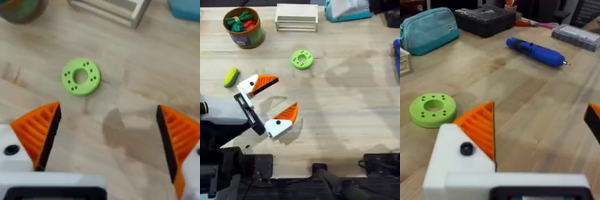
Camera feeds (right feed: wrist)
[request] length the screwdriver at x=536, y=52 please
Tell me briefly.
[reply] Approximately 215 millimeters.
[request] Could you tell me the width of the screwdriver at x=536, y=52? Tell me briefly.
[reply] About 46 millimeters.
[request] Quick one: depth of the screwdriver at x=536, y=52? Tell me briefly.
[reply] That's 634 millimeters.
